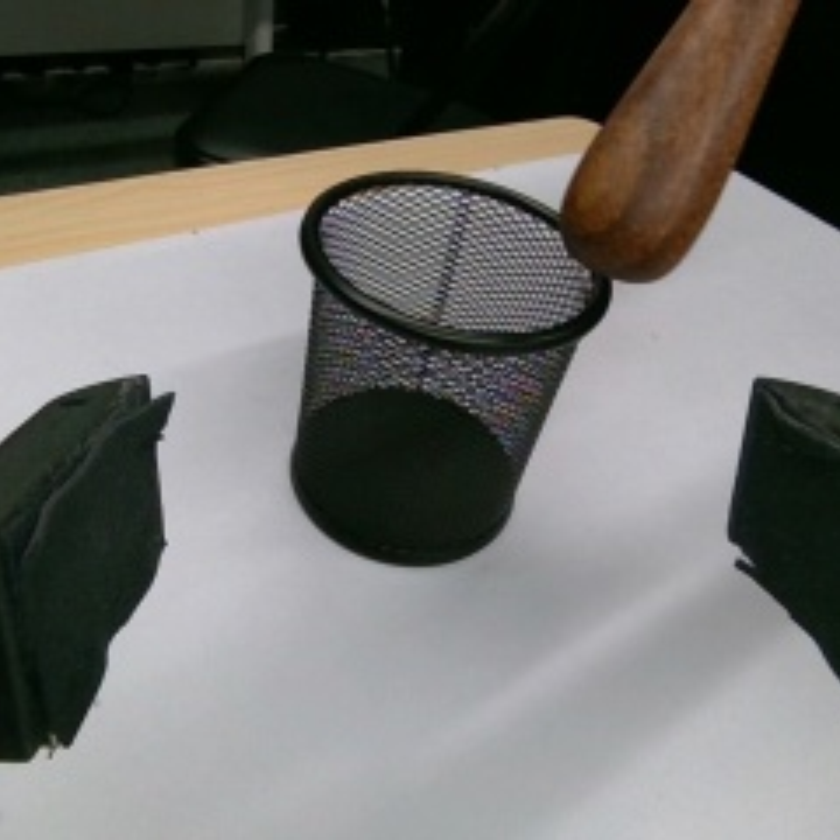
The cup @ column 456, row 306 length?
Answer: 12.9 cm
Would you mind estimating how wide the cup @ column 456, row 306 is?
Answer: 7.6 cm
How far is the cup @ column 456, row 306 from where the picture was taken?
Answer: 27.6 cm
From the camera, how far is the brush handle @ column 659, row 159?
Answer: 15.6 cm
